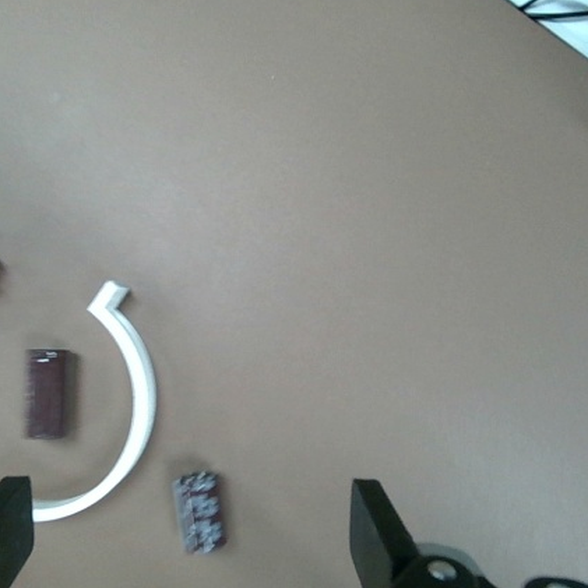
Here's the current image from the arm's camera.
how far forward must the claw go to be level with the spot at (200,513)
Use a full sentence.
The forward distance from the fingertips along the gripper's pointing direction to the spot at (200,513) is 0.181m.

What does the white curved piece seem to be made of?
Probably plastic

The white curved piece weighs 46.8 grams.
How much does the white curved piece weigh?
46.8 grams

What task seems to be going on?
Picking up or arranging small objects

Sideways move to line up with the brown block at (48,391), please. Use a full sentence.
Taken left-right from the claw, the brown block at (48,391) is located 0.112m to the left.

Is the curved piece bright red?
No, the curved piece is white.

